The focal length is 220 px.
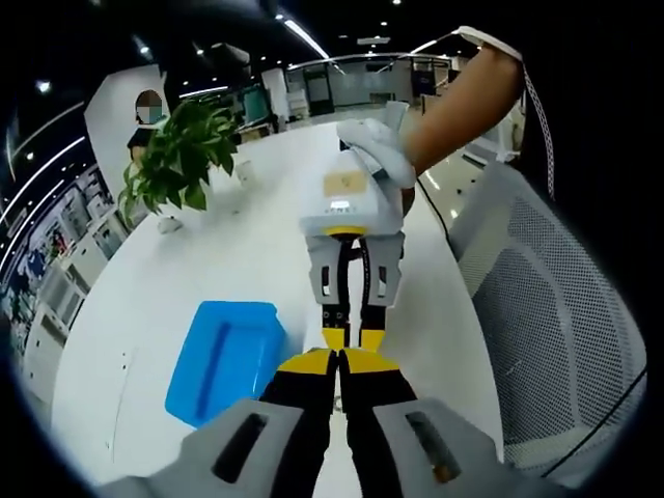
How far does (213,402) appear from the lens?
19.3cm

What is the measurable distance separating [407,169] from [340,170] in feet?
0.131

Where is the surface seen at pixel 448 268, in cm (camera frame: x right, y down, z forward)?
(17.1, 2.8, 30.3)

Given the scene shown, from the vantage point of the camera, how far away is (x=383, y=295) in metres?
0.182

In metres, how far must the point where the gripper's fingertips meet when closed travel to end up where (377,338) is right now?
0.075

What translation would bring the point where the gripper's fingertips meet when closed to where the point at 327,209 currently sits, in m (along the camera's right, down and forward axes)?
(-0.009, -0.082, 0.007)

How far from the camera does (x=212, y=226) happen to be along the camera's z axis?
0.525 meters

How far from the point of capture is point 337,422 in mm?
175

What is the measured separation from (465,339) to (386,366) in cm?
19.8

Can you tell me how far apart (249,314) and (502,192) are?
0.390 meters

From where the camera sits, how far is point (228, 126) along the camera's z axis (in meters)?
0.460

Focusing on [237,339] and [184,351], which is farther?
[237,339]

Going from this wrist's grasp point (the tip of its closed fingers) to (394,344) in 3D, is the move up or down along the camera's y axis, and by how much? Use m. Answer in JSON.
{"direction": "down", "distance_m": 0.053}

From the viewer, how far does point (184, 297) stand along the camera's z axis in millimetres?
342

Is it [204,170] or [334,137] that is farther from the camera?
[334,137]

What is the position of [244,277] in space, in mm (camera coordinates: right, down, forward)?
(-163, 49, 360)

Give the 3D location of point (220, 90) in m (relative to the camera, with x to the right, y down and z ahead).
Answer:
(-3.120, -4.262, 4.087)

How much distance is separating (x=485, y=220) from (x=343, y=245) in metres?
0.251

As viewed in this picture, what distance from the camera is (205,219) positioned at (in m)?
0.567

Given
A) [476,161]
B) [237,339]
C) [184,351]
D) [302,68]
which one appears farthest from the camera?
[302,68]

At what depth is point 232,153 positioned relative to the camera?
52.7 centimetres

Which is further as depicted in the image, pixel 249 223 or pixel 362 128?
pixel 249 223

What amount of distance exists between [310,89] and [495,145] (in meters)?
6.035

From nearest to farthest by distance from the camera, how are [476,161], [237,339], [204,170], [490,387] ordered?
1. [490,387]
2. [237,339]
3. [204,170]
4. [476,161]

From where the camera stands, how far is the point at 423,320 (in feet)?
0.823

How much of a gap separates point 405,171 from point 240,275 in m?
0.339

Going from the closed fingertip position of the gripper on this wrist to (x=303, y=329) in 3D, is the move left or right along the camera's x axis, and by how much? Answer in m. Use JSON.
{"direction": "left", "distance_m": 0.047}
